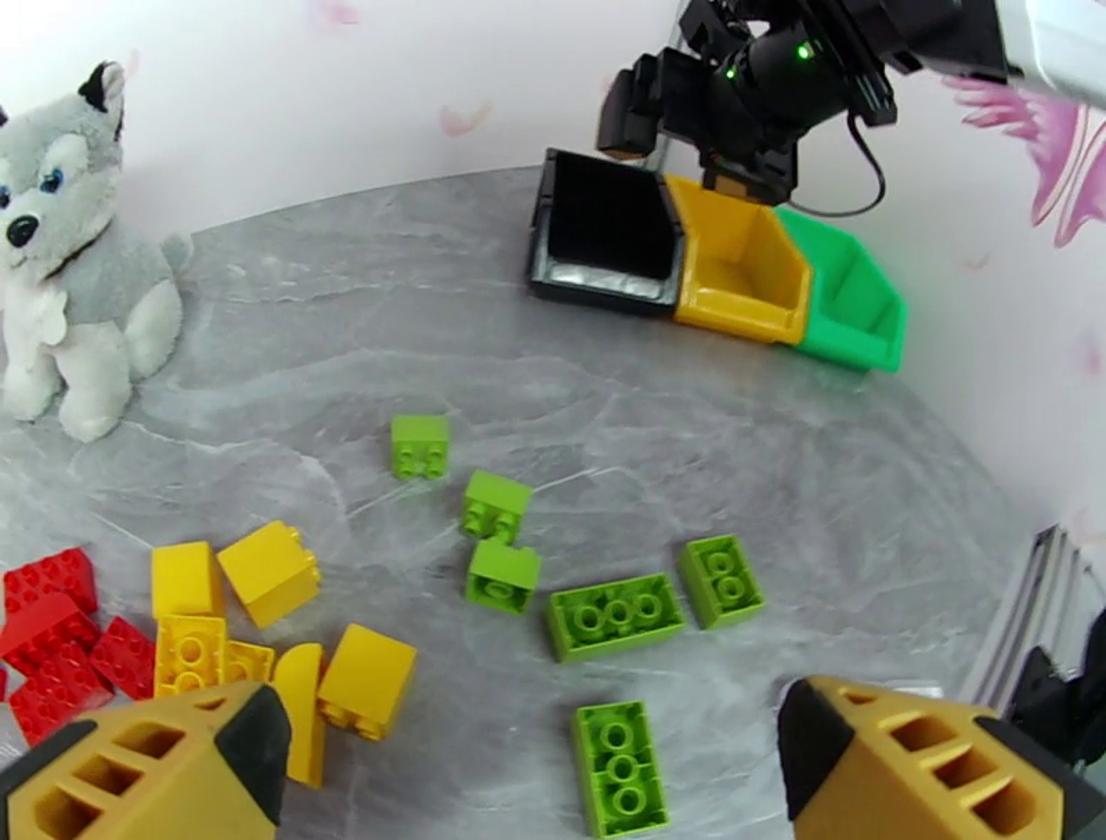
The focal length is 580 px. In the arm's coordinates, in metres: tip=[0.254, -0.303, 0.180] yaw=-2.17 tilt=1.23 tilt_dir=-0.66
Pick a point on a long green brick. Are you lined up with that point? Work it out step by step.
Long green brick: at (622, 767)
Going straight down, the gripper lands at: (470, 806)
Gap right in the picture ~ 0.066 m
Gap up in the picture ~ 0.018 m
Picture right, in the arm's axes = (cos(yaw), sin(yaw)) = (cos(-2.17), sin(-2.17)) = (-0.564, -0.826)
Picture up, in the arm's axes = (-sin(yaw), cos(yaw)) = (0.826, -0.564)
Move = gap right * picture right + gap up * picture up = 0.066 * (-0.564, -0.826) + 0.018 * (0.826, -0.564) = (-0.022, -0.065) m
New position = tip + move = (0.254, -0.303) + (-0.022, -0.065) = (0.232, -0.368) m
Length of the move = sqrt((-0.022)**2 + (-0.065)**2) = 0.069 m
Lined up (within 0.02 m)? 0.069 >= 0.02, so no
